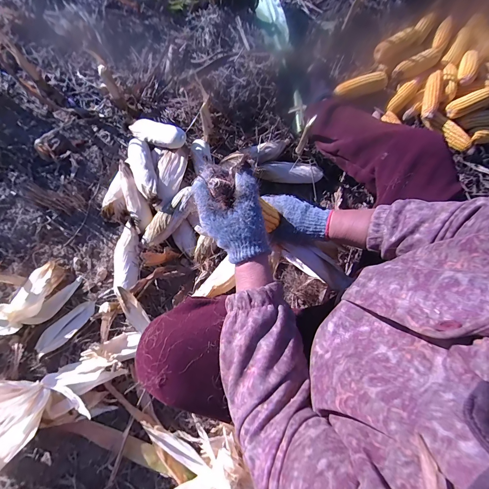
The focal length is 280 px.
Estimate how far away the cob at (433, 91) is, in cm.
91.0
